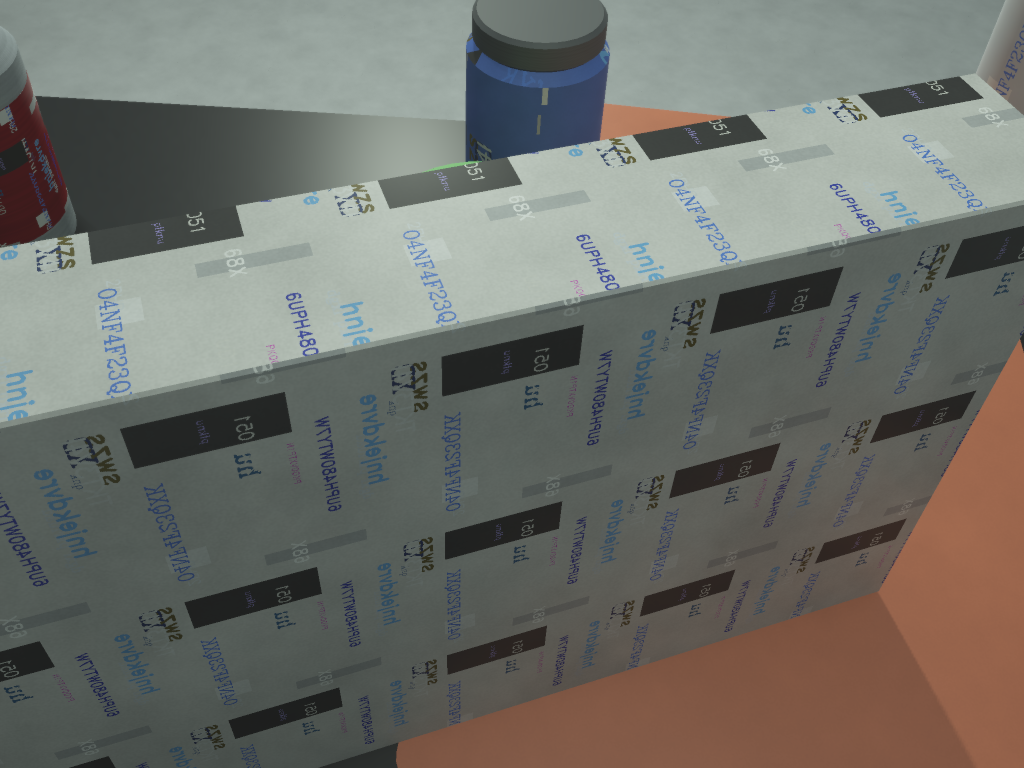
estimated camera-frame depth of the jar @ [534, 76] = 0.486 meters.
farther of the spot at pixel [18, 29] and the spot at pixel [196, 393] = The spot at pixel [18, 29].
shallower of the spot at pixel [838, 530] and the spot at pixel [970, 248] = The spot at pixel [970, 248].
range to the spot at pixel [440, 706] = 0.352 meters.
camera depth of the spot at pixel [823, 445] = 0.312 meters.
